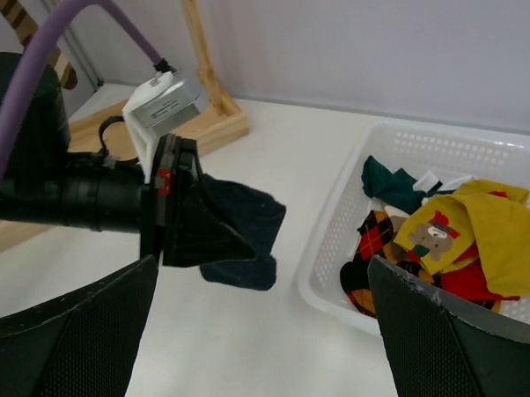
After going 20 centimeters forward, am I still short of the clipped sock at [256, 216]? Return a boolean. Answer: False
